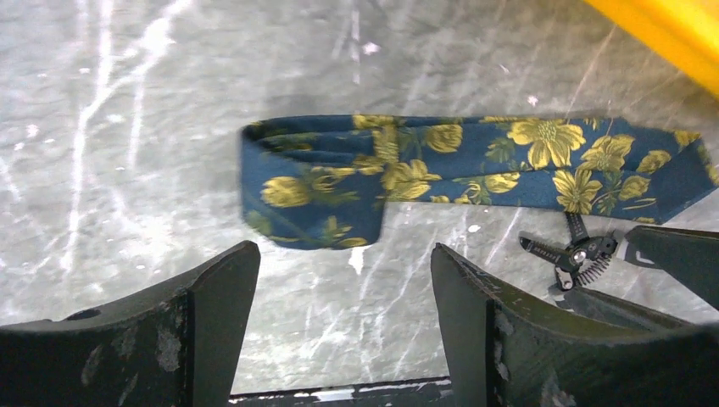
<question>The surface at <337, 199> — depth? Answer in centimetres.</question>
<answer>18.7</answer>
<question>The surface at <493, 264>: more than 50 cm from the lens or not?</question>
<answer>No.</answer>
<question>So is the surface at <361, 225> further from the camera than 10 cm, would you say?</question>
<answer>Yes.</answer>
